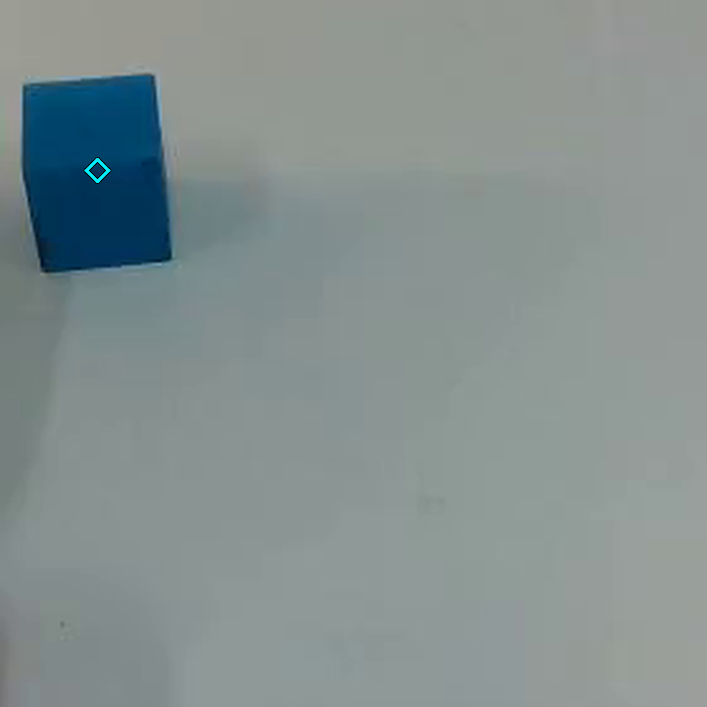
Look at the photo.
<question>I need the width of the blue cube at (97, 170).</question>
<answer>That'd be about 5.0 cm.</answer>
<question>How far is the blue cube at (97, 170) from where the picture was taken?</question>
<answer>It's about 54.0 cm away.</answer>
